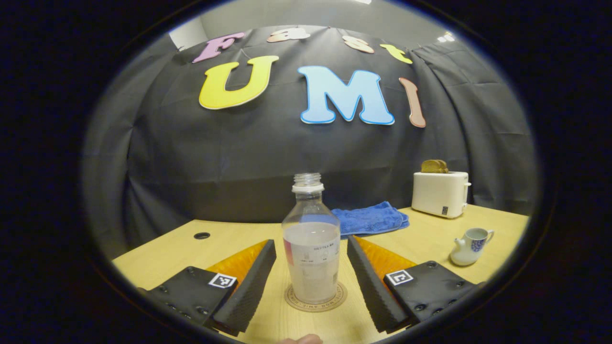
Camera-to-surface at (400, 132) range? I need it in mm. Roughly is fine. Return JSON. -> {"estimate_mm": 543}
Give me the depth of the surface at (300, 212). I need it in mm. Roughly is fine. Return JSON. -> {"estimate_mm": 150}
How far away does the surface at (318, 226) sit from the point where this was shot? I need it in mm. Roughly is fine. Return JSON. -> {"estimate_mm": 139}
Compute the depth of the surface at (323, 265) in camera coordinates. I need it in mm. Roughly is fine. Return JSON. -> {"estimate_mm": 133}
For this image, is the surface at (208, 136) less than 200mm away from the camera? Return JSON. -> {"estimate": false}
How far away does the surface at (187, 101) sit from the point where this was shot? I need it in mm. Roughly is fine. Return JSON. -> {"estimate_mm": 448}
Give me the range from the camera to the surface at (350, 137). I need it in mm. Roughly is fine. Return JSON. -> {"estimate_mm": 517}
